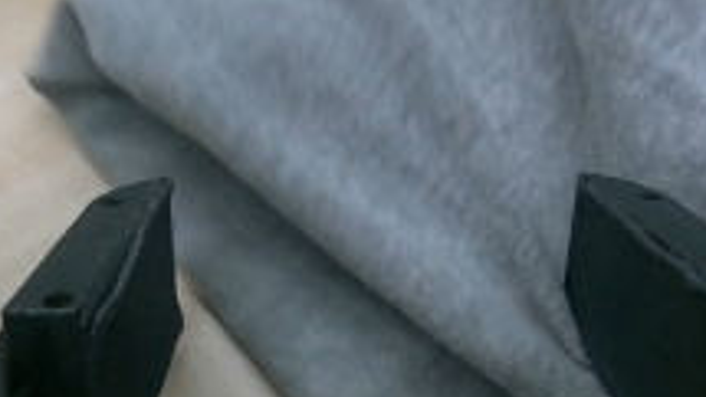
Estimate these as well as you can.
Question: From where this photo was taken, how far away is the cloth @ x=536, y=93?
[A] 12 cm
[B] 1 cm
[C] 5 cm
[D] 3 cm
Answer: [A]

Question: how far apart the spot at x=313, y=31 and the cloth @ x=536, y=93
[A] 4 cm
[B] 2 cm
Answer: [A]

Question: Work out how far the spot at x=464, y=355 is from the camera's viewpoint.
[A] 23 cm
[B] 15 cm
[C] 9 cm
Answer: [C]

